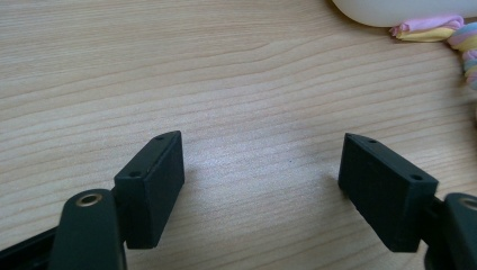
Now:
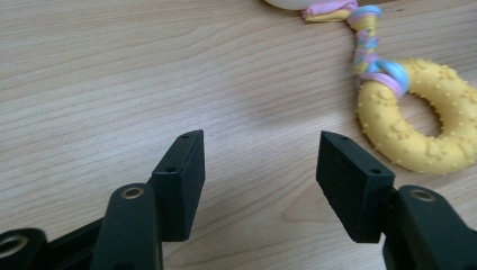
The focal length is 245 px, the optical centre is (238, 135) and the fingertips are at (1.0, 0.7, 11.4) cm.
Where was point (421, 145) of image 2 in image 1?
out of view
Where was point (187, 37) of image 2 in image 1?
[260, 51]
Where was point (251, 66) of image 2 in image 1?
[335, 85]
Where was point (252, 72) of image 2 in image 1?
[337, 91]
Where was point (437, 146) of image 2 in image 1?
out of view
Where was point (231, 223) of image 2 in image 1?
out of view
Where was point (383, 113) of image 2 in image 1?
out of view
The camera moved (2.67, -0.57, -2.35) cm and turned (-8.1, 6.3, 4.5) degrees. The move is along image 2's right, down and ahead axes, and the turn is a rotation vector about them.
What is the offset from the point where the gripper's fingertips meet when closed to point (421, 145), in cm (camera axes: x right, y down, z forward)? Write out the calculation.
Match in image 1: out of view, so can't triangulate
Depth ≈ 11.9 cm
Right of the camera = (x - centre x) · depth / focal length = (421 - 238) · 11.9 / 245 = 8.9 cm
Down from the camera = (y - centre y) · depth / focal length = (145 - 135) · 11.9 / 245 = 0.5 cm
Offset = (right, down, depth) - fingertips = (8.9, 0.5, 11.9) - (1.0, 0.7, 11.4) = (7.9, -0.2, 0.5) cm
Between the fingers? no
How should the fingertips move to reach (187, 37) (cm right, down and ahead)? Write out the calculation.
Match in image 1: (260, 51)
Lens distortion: small
With the camera's turn undone = (260, 51) rotated by (8.1, -6.3, -4.5) degrees = (225, 10)
Disparity in x = 225 - 187 = 38 px
Pixels from centre = 225 - 238 = -13 px
Depth = (focal length · move right - pixels from centre · move ahead) / disparity = (245 · 2.67 - (-13) · (-2.35)) / 38 = (654.15 - 30.55) / 38 = 623.6 / 38 = 16.4 cm
Right of the camera = (x - centre x) · depth / focal length = (187 - 238) · 16.4 / 245 = -3.4 cm
Down from the camera = (y - centre y) · depth / focal length = (37 - 135) · 16.4 / 245 = -6.6 cm
Offset = (right, down, depth) - fingertips = (-3.4, -6.6, 16.4) - (1.0, 0.7, 11.4) = (-4.4, -7.3, 5.0) cm
Between the fingers? no
